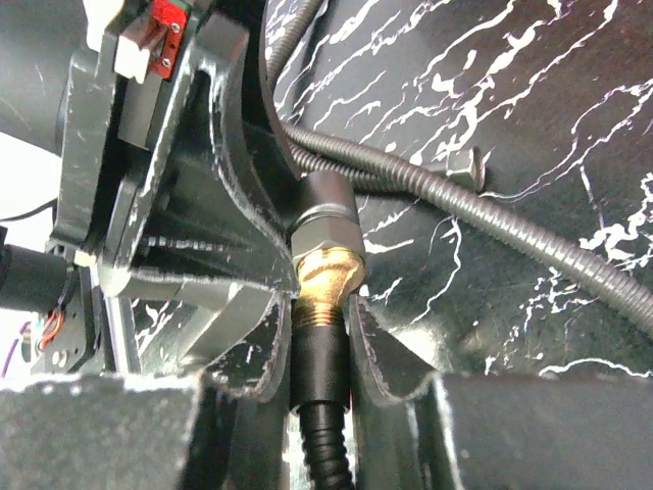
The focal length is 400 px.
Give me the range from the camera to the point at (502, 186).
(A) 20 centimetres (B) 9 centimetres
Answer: (A) 20 centimetres
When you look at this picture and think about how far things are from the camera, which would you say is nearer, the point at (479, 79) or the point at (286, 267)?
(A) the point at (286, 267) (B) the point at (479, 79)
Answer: (A) the point at (286, 267)
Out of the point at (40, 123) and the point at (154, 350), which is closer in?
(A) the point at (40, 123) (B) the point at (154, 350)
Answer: (A) the point at (40, 123)
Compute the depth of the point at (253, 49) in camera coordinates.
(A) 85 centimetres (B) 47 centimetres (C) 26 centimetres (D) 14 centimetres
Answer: (D) 14 centimetres
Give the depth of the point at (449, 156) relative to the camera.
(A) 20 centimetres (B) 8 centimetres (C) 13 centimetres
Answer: (A) 20 centimetres
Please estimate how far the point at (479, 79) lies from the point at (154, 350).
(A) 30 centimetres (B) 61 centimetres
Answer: (A) 30 centimetres
